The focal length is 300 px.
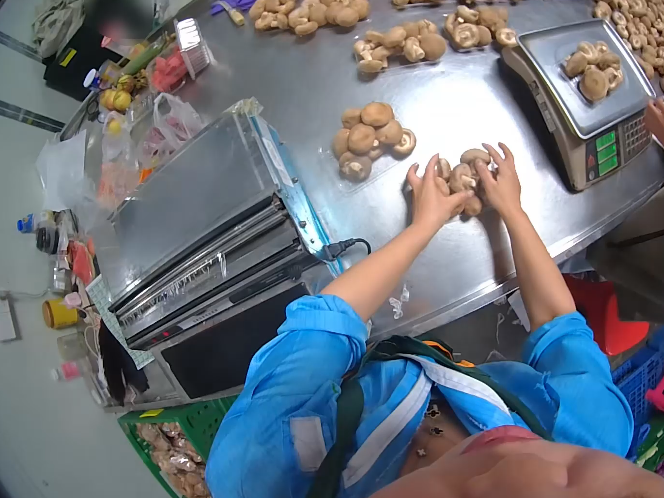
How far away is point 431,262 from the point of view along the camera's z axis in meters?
0.538

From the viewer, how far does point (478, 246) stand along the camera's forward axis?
521 mm

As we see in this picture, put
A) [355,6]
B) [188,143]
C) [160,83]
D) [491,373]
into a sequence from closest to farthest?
1. [491,373]
2. [188,143]
3. [355,6]
4. [160,83]

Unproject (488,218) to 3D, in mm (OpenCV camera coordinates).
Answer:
(304, -58, 523)

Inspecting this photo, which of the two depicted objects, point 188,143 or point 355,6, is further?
point 355,6

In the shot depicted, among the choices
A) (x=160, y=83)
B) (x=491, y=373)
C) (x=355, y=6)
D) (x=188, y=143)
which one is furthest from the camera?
(x=160, y=83)

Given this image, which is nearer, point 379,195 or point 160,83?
point 379,195

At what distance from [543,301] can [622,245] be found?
351 mm

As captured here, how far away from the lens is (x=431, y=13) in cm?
55.1

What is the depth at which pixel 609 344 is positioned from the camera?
0.759m

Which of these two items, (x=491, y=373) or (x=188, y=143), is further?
(x=188, y=143)

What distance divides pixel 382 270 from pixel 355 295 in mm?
53

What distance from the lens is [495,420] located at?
0.176 m

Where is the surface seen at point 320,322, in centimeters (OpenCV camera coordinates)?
(-1.4, 8.1, 32.5)

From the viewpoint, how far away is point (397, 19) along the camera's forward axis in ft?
1.815

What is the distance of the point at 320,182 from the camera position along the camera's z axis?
1.932 feet

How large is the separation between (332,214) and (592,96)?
1.891 ft

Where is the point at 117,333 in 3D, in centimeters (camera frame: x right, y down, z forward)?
(-64.7, 25.7, 69.1)

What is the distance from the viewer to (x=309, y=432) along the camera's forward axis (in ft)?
0.619

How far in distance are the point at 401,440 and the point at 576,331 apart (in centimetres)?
27.0

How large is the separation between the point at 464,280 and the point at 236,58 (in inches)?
30.64

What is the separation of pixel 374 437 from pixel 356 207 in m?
0.450

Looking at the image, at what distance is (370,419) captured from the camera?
200 mm
